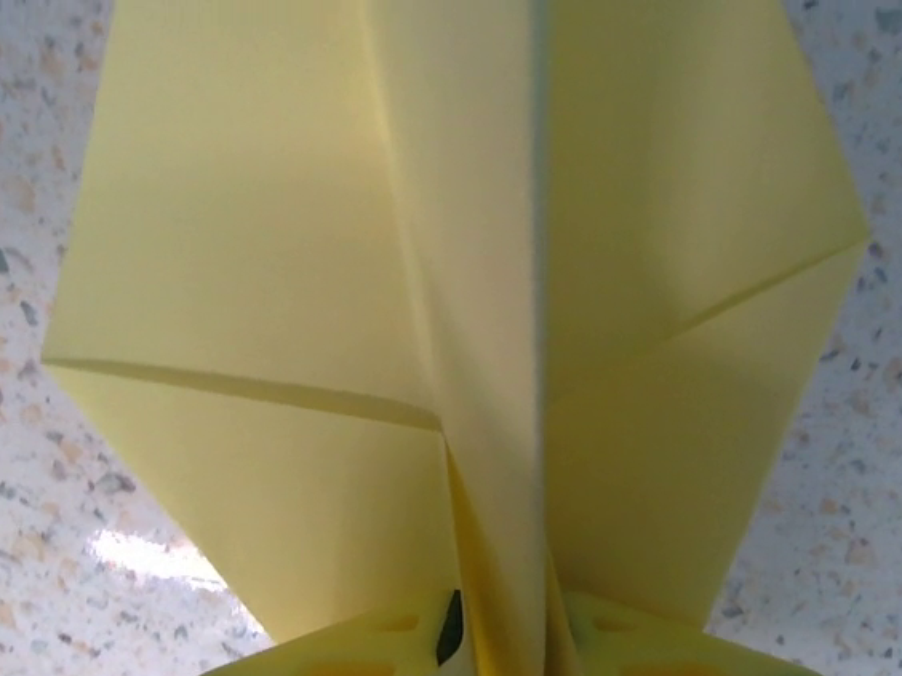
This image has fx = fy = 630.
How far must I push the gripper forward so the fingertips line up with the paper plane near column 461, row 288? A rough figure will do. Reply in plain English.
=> Along where the gripper points, the separation between its tips and the paper plane near column 461, row 288 is 2 centimeters.
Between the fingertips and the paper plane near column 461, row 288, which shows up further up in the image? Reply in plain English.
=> In the image, the paper plane near column 461, row 288 appears further up.
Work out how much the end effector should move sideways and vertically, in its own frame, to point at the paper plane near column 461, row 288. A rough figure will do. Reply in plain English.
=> Aligning the claw with the paper plane near column 461, row 288 in the gripper frame takes 1 centimeter left and 5 centimeters up.
